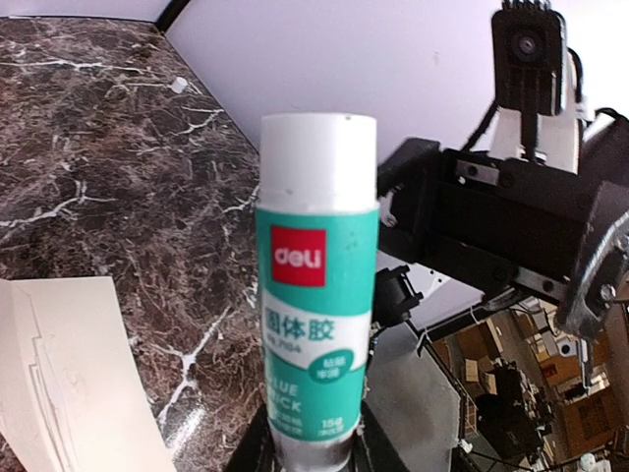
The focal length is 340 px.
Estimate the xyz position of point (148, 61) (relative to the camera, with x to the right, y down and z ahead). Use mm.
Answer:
(-301, -336, 537)

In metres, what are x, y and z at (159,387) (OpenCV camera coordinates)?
(-0.146, 0.150, 0.292)

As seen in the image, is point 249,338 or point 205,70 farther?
point 205,70

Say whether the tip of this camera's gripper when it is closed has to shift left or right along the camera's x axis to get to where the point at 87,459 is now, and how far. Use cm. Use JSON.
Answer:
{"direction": "left", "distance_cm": 18.5}

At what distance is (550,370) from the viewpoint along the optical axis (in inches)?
149.17

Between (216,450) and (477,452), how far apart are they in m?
3.284

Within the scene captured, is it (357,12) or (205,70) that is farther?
(205,70)

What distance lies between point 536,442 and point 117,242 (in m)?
4.158

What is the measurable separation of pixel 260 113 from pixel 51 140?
0.466 m

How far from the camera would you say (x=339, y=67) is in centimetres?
61.1

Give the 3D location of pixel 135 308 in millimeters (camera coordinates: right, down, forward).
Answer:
(-179, 74, 317)

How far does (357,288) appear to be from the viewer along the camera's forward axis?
0.060m

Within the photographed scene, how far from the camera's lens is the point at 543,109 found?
0.413ft

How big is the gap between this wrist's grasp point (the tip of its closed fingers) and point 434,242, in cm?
11.7

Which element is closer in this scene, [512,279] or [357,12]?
[512,279]

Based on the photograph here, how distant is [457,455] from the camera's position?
2.022 feet

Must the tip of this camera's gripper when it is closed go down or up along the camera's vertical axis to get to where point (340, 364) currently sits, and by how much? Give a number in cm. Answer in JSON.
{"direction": "up", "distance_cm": 2.9}

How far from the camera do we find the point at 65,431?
0.645 feet

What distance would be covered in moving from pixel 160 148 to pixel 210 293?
0.231m

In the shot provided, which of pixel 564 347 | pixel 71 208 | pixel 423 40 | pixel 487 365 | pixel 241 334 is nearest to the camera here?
pixel 71 208

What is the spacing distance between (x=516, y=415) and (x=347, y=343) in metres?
3.675

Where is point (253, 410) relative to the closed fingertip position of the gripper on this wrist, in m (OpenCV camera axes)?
(-0.065, 0.149, 0.266)

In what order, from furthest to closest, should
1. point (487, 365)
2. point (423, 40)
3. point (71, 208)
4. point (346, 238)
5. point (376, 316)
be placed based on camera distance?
point (487, 365) > point (423, 40) > point (376, 316) > point (71, 208) > point (346, 238)

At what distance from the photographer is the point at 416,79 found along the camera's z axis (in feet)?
1.872

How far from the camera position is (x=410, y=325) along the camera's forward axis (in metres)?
0.783

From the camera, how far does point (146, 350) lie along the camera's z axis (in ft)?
0.994

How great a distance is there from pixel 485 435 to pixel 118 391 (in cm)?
373.1
